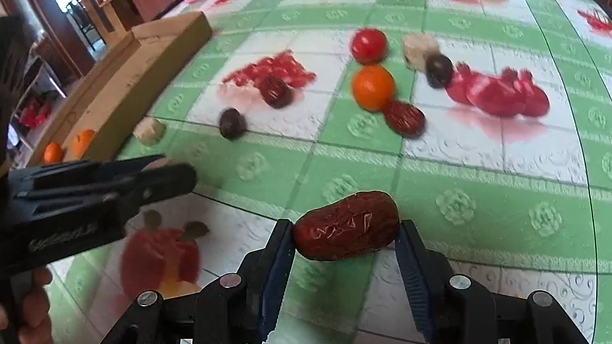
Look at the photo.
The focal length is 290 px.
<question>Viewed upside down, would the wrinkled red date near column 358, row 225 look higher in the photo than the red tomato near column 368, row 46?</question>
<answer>yes</answer>
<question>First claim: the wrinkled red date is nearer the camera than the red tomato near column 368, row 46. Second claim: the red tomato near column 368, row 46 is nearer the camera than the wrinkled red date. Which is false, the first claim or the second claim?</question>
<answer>the second claim</answer>
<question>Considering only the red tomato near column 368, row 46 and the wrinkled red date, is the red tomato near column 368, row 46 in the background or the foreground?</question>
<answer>the background</answer>
